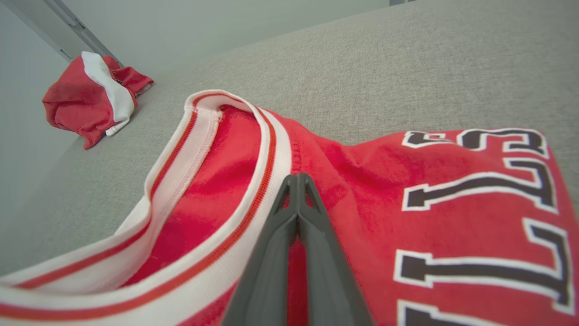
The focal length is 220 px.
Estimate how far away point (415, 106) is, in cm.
15.9
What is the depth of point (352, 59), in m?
0.22
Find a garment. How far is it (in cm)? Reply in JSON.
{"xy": [89, 101], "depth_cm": 34.5}
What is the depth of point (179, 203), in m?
0.15
